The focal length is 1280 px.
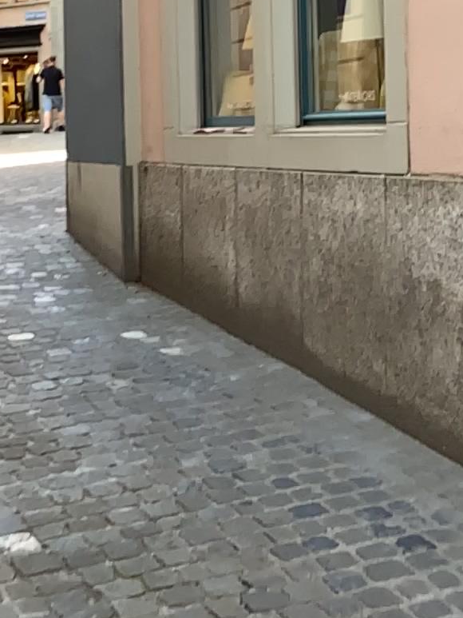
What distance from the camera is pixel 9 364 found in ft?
16.4

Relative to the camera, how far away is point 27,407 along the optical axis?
4.51m

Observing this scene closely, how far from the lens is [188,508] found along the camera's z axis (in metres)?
3.65

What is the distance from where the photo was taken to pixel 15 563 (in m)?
3.30

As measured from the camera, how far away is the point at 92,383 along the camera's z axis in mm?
4819

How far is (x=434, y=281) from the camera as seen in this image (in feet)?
13.3

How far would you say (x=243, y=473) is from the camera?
3.92m

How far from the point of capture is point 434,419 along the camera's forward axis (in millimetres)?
4111

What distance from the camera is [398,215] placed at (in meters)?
4.24
